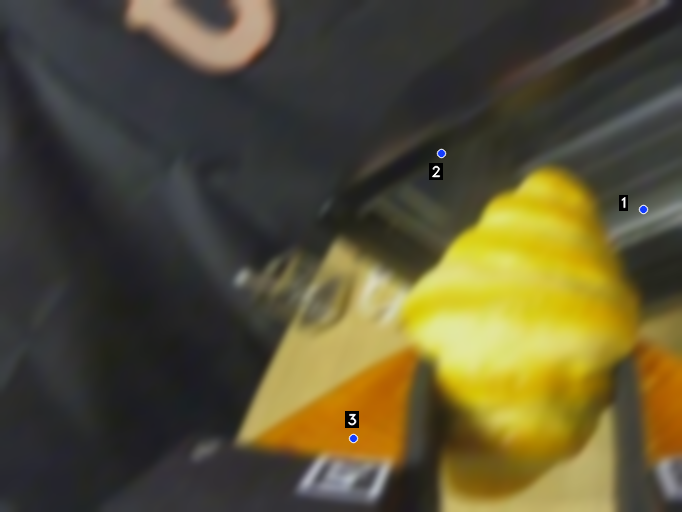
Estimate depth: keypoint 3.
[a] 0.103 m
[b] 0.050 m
a
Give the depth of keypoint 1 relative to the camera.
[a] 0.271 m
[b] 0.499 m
a
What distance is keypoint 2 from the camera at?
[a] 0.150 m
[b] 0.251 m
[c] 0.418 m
b
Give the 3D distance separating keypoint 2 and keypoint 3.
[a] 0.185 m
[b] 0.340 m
a
